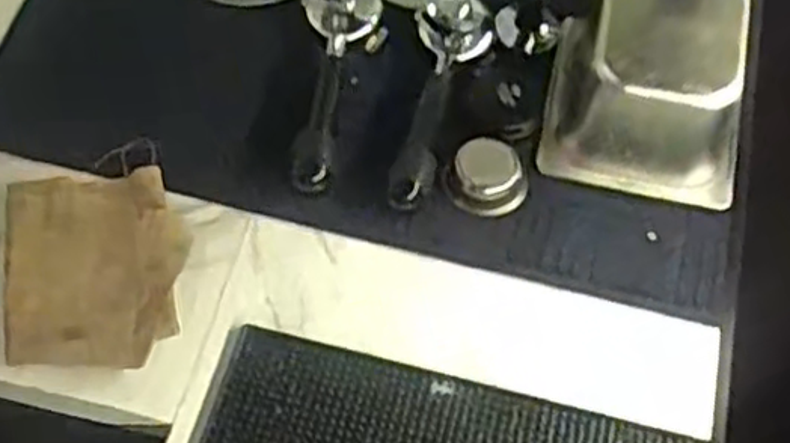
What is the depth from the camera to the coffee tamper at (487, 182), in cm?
77.3
